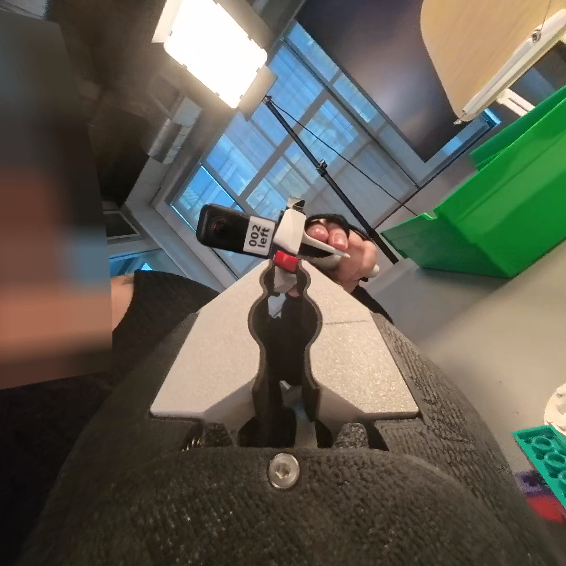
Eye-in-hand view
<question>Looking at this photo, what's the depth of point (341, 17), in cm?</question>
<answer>The depth is 125.7 centimetres.</answer>
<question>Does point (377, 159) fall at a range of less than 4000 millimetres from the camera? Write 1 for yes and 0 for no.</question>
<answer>1</answer>
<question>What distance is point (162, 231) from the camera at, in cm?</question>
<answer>Maybe 344.7 centimetres.</answer>
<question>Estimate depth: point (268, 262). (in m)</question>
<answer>Roughly 0.128 metres from the viewpoint.</answer>
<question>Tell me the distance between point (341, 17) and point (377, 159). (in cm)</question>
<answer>Best guess: 157.1 centimetres.</answer>
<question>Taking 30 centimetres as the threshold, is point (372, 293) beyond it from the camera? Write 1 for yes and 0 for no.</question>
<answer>1</answer>
